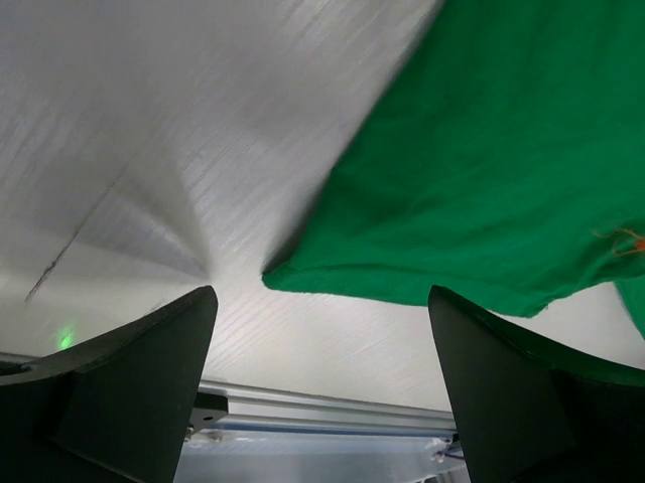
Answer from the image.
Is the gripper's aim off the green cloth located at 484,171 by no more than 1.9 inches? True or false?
false
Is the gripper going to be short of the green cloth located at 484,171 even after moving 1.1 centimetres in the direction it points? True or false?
true
